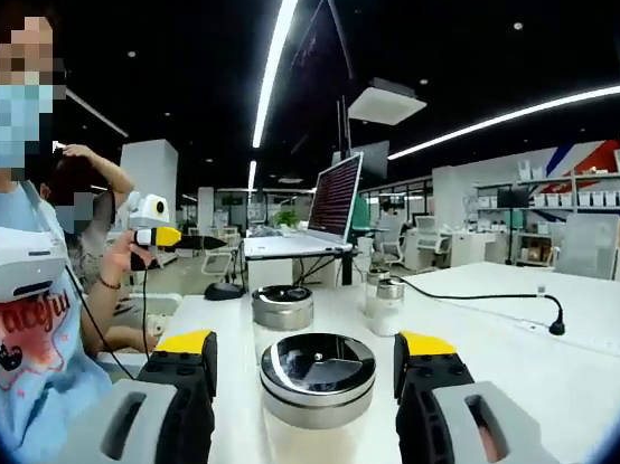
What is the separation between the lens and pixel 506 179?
349.3 centimetres

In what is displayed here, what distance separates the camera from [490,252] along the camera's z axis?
9.691ft

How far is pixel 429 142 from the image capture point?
3.812 metres

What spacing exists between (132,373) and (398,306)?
504mm

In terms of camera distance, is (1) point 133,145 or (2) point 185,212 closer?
(1) point 133,145

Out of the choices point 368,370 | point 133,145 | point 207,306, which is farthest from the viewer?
point 133,145

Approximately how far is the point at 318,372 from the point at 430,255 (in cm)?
402.8

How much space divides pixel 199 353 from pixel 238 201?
5.105 metres

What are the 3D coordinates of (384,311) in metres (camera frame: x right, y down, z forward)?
(0.118, 0.126, 0.346)

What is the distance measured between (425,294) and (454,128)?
4.217m

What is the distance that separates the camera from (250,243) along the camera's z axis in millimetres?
700

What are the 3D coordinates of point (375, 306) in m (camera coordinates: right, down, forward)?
(0.107, 0.123, 0.364)

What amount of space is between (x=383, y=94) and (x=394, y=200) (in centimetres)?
299.6

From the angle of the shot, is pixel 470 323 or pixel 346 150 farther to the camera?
pixel 346 150

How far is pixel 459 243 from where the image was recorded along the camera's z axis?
2964 millimetres

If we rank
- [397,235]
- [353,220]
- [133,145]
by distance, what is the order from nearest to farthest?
1. [353,220]
2. [397,235]
3. [133,145]

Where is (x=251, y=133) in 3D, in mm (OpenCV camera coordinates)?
(-1108, -1861, 4096)

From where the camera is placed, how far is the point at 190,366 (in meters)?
0.066

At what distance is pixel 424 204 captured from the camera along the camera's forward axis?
496.8cm

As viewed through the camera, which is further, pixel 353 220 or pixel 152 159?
pixel 152 159

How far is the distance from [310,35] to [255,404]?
35.82 inches

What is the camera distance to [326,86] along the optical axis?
0.551 meters

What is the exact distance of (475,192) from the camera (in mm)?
4074
